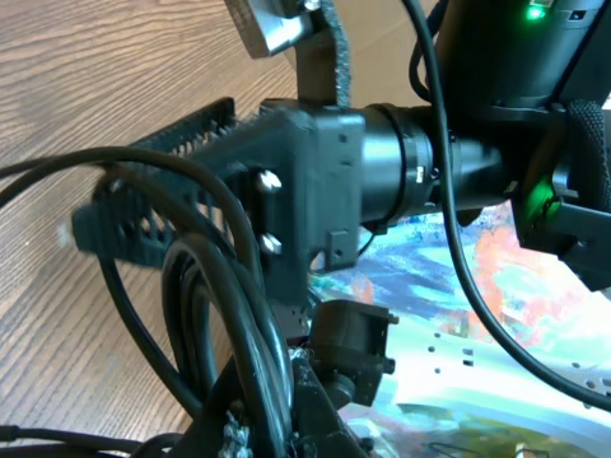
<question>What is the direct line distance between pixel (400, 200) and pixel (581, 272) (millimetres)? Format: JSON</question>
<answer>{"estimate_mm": 102}</answer>
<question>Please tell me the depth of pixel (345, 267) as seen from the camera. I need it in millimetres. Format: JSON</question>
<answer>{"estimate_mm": 169}</answer>
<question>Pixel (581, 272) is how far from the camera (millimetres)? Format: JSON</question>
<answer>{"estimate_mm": 215}</answer>
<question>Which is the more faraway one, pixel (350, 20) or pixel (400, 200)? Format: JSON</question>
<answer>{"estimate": "pixel (350, 20)"}</answer>
